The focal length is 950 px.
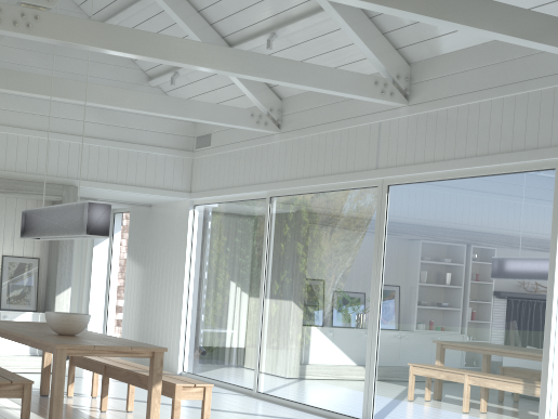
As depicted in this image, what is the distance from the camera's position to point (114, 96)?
10.1 m

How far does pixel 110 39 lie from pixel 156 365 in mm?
2614

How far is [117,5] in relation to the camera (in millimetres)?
11720

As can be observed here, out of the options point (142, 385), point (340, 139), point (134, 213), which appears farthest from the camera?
point (134, 213)

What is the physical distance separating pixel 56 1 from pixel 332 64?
3.42 metres

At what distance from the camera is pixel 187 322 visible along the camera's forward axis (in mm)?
12919

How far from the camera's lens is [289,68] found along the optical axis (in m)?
8.50

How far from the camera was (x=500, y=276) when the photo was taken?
26.0ft

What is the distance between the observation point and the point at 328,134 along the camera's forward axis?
1028 cm

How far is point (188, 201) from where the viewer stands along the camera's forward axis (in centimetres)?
1310

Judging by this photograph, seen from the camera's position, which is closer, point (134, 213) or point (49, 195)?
point (49, 195)

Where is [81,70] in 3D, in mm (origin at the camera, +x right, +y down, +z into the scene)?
(-2555, -1787, 12323)

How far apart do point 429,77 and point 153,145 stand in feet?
16.2

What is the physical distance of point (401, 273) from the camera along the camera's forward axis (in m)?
9.02

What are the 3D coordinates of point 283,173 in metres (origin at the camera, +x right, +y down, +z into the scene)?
(0.05, -0.40, 10.98)

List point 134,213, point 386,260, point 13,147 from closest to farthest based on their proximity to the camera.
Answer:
point 386,260
point 13,147
point 134,213

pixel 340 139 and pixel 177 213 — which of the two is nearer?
pixel 340 139

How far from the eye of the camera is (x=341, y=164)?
1002cm

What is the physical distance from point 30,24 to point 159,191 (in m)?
5.64

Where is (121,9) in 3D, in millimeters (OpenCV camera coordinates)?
(-1927, -2434, 11721)

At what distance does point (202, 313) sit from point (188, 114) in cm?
315

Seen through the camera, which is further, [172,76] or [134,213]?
[134,213]

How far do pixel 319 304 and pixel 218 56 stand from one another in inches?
125
